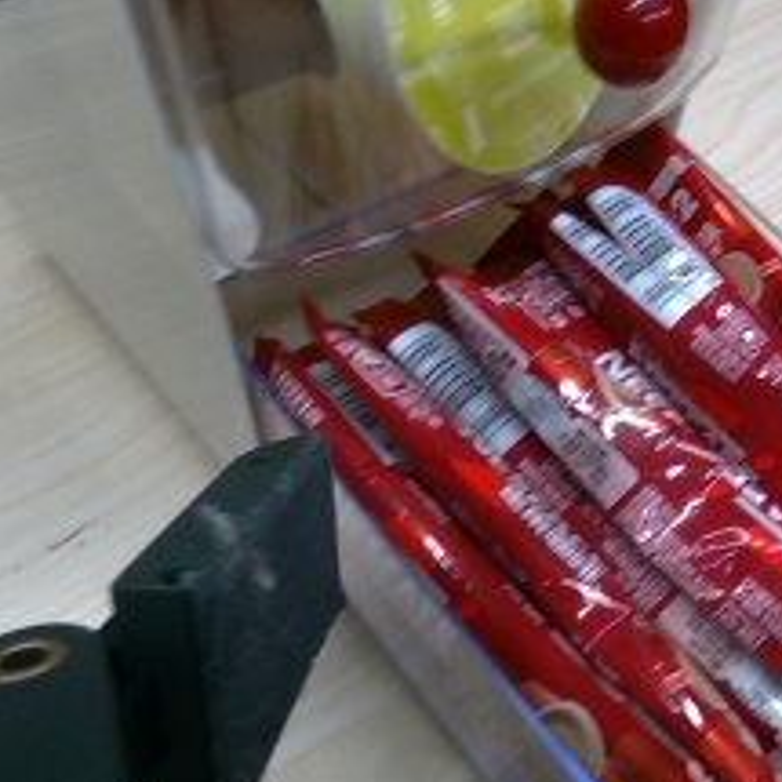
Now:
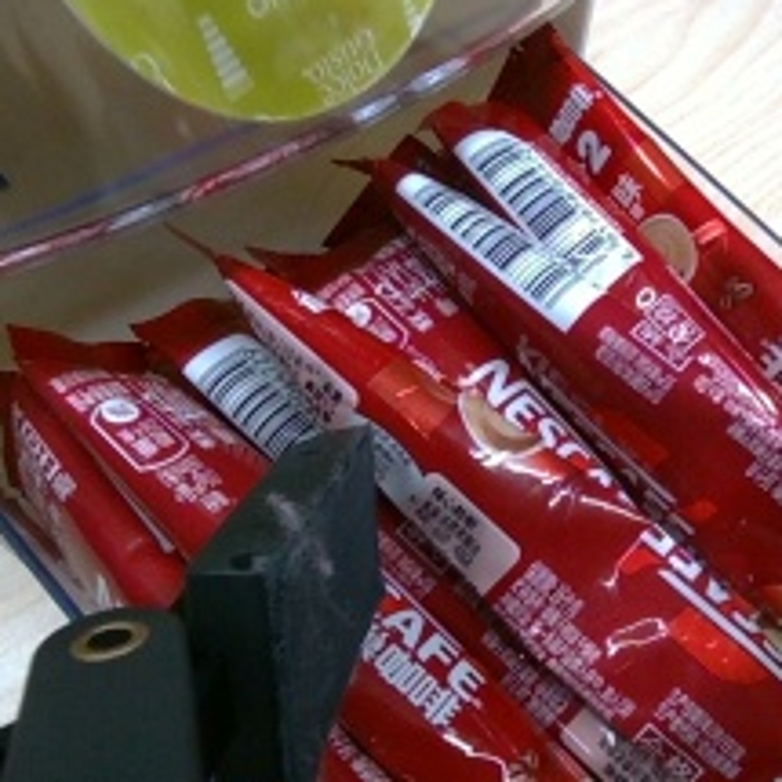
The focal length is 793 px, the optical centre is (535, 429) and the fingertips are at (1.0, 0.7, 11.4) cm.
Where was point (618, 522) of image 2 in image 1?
[706, 463]
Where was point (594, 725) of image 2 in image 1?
[685, 608]
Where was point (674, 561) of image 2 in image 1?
[747, 492]
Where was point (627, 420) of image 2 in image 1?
[712, 393]
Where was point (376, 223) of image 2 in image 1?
[519, 251]
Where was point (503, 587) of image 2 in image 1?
[624, 502]
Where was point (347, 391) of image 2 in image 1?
[521, 358]
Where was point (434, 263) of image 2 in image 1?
[569, 279]
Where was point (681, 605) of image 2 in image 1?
[752, 522]
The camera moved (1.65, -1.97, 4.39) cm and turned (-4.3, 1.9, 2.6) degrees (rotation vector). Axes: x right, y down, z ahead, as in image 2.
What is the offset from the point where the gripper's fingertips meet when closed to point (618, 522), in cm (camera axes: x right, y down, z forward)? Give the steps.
Match in image 1: (706, 463)
Lens distortion: small
Corrected for the turn = (706, 463) rotated by (4.3, -1.9, -2.6) degrees = (679, 396)
Shift in y = 396 - 522 = -126 px
Pixels from centre = 396 - 429 = -33 px
Depth = (focal length * move down - pixels from centre * move ahead) / shift = (793 * (-1.97) - (-33) * 4.39) / (-126) = (-1562.21 - (-144.87)) / (-126) = -1417.34 / (-126) = 11.2 cm
Right of the camera = (x - centre x) * depth / focal length = (618 - 535) * 11.2 / 793 = 1.2 cm
Down from the camera = (y - centre y) * depth / focal length = (522 - 429) * 11.2 / 793 = 1.3 cm
Offset = (right, down, depth) - fingertips = (1.2, 1.3, 11.2) - (1.0, 0.7, 11.4) = (0.2, 0.6, -0.2) cm
Would closing now pinch that exact spot? yes
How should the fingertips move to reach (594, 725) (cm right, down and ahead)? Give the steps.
Match in image 1: (685, 608)
Lens distortion: small
Corrected for the turn = (685, 608) rotated by (4.3, -1.9, -2.6) degrees = (663, 539)
Shift in y = 539 - 725 = -186 px
Pixels from centre = 539 - 429 = 110 px
Depth = (focal length * move down - pixels from centre * move ahead) / shift = (793 * (-1.97) - 110 * 4.39) / (-186) = (-1562.21 - 482.9) / (-186) = -2045.11 / (-186) = 11.0 cm
Right of the camera = (x - centre x) * depth / focal length = (594 - 535) * 11.0 / 793 = 0.8 cm
Down from the camera = (y - centre y) * depth / focal length = (725 - 429) * 11.0 / 793 = 4.1 cm
Offset = (right, down, depth) - fingertips = (0.8, 4.1, 11.0) - (1.0, 0.7, 11.4) = (-0.2, 3.4, -0.4) cm
Would closing now pinch that exact spot? no
